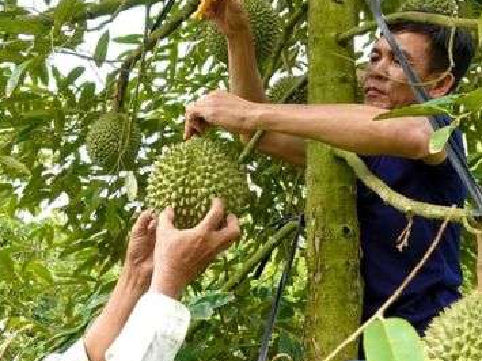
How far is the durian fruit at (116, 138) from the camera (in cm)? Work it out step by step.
Opposite edges: (113, 111), (113, 172)
True span ~ 12.4 cm
Apparent span = 172 - 111 = 61 px
Focal length ~ 930 px
Distance = focal length * true span / apparent span = 930 * 12.4 / 61 = 189.0 cm
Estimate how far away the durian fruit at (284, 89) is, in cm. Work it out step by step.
Opposite edges: (267, 89), (307, 89)
True span ~ 8.4 cm
Apparent span = 307 - 267 = 40 px
Distance = focal length * true span / apparent span = 930 * 8.4 / 40 = 195.3 cm
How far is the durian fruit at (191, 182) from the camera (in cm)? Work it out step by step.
Opposite edges: (145, 187), (249, 188)
True span ~ 16.9 cm
Apparent span = sqrt((249 - 145)**2 + (188 - 187)**2) = 104 px
Distance = focal length * true span / apparent span = 930 * 16.9 / 104 = 151.1 cm
